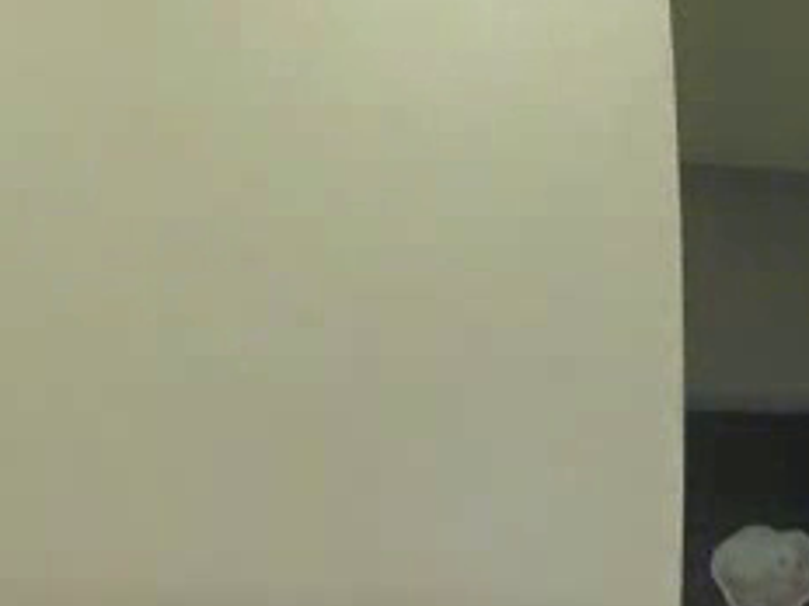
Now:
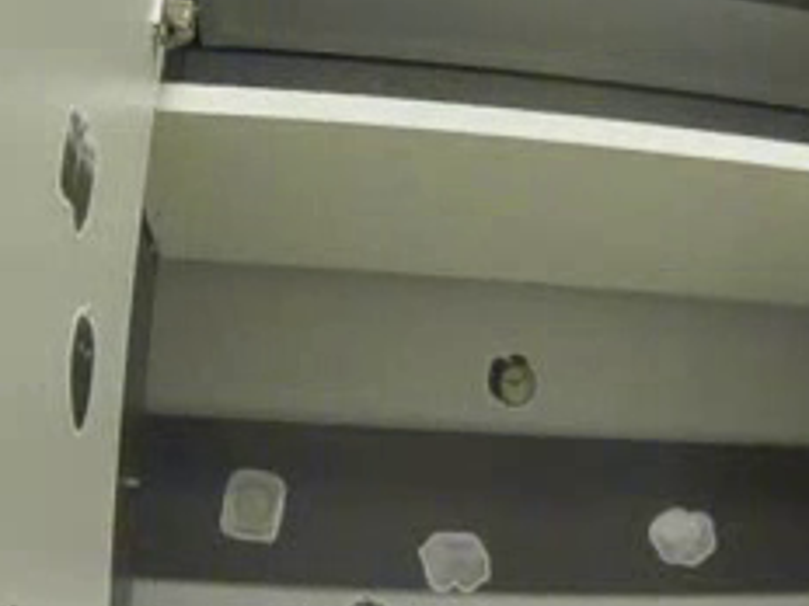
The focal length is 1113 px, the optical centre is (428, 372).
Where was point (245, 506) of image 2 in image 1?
hidden
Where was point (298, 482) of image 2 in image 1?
hidden
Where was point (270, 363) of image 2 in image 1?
hidden
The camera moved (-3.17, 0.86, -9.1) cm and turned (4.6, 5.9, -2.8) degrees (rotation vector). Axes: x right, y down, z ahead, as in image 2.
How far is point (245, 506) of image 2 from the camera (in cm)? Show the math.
Same point in image 1: hidden, so can't triangulate
Depth by eye ≈ 37.0 cm
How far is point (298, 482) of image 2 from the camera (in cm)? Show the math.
Same point in image 1: hidden, so can't triangulate
Depth by eye ≈ 37.4 cm
